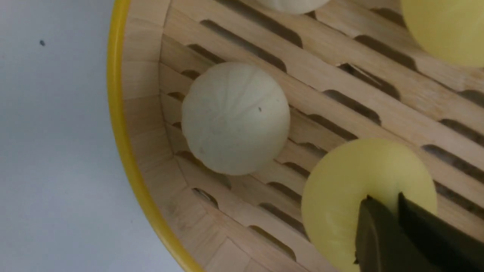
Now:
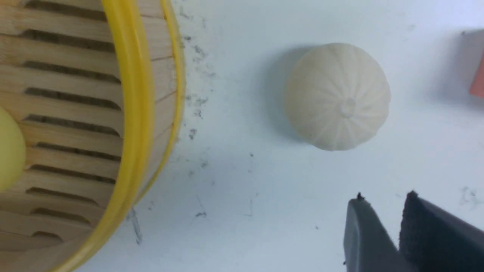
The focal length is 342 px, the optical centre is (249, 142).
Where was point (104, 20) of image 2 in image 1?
out of view
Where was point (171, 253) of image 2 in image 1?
out of view
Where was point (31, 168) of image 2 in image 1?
hidden
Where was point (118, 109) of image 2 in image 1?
out of view
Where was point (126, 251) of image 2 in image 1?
out of view
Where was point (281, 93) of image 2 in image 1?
out of view
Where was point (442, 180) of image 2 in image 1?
out of view
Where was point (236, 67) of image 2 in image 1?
out of view
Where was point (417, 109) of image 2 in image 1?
out of view
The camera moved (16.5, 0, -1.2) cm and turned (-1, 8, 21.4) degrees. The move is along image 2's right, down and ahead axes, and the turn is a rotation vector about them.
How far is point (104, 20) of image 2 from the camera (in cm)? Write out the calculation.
Same point in image 1: out of view, so can't triangulate
Depth ≈ 16.5 cm
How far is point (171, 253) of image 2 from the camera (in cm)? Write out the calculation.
Same point in image 1: out of view, so can't triangulate
Depth ≈ 23.3 cm
